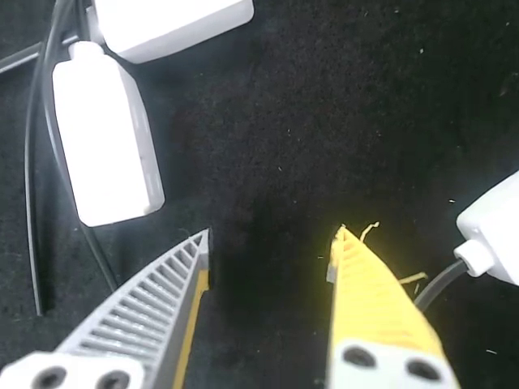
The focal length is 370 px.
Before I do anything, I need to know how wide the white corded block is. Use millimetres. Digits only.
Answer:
28
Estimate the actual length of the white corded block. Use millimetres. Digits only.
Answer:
59
